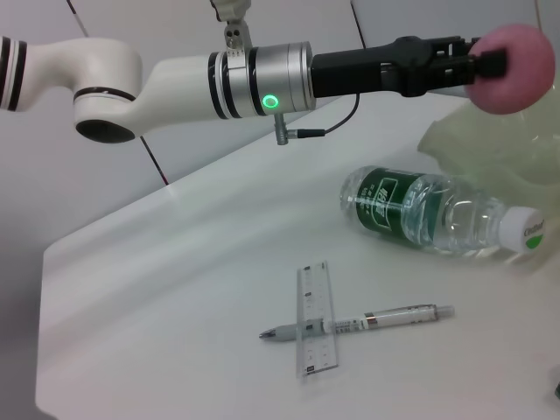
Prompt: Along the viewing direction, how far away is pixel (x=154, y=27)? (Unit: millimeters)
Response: 787

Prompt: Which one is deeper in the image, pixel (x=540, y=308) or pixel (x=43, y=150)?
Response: pixel (x=43, y=150)

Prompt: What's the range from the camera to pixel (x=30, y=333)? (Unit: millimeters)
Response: 845

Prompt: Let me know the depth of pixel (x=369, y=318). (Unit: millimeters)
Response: 390

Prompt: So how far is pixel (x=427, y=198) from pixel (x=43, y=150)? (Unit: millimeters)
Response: 589

